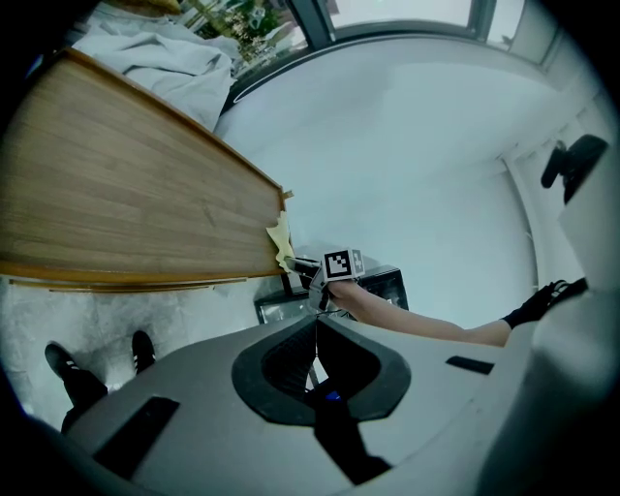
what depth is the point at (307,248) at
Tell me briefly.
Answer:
Seen from the camera, the point at (307,248) lies at a depth of 135.1 centimetres.
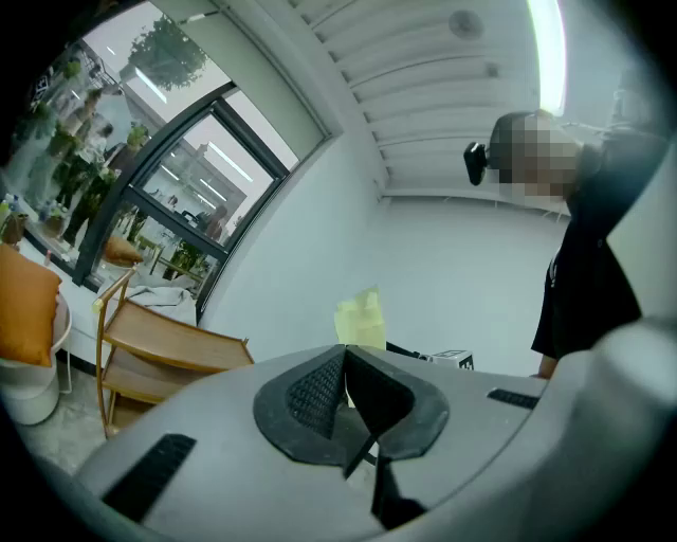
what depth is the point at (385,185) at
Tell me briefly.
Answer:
Seen from the camera, the point at (385,185) lies at a depth of 193.9 centimetres.
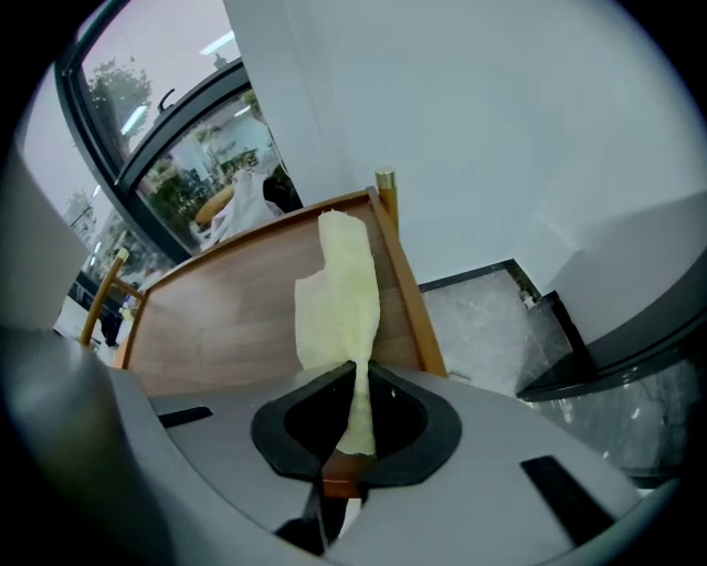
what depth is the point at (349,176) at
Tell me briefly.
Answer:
Seen from the camera, the point at (349,176) lies at a depth of 34.7 centimetres.
